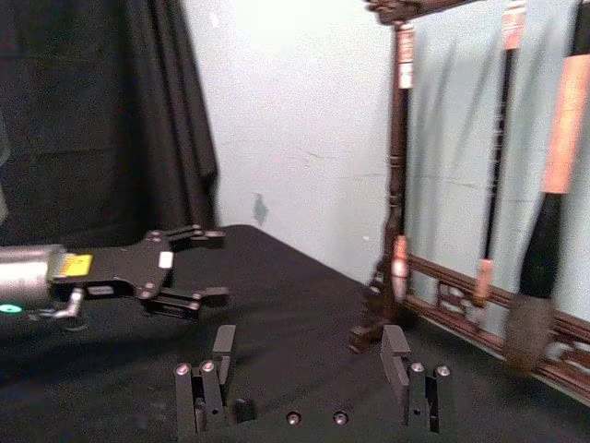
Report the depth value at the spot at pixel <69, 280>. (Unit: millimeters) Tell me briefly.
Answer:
Close to 308mm.
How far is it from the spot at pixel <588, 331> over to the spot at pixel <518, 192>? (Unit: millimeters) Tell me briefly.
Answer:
Close to 128mm.
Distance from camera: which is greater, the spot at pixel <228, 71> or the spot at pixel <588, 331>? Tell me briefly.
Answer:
It's the spot at pixel <228, 71>.
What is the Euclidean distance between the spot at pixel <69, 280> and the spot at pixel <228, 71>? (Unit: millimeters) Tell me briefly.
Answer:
My estimate is 614mm.
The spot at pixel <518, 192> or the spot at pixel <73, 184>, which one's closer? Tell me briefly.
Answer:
Should be the spot at pixel <518, 192>.
